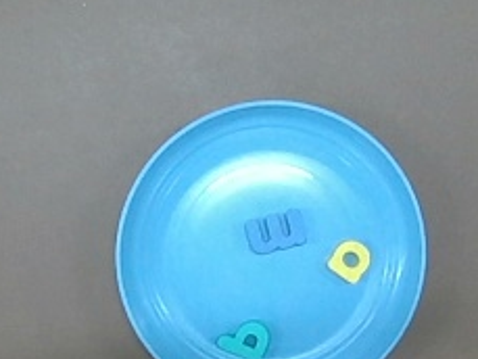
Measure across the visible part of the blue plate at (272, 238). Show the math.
Physical size ≈ 19.7 cm
Opposite edges: (117, 254), (424, 254)
Size in pixels = 424 - 117 = 307 px
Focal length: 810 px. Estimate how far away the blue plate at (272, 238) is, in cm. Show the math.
Depth = focal length × physical size / size in pixels = 810 × 19.7 / 307 = 52.0 cm
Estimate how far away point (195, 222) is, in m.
0.53
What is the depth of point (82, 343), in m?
0.55
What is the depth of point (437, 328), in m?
0.55
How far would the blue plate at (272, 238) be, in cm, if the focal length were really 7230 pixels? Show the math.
Depth = focal length × physical size / size in pixels = 7230 × 19.7 / 307 = 463.9 cm
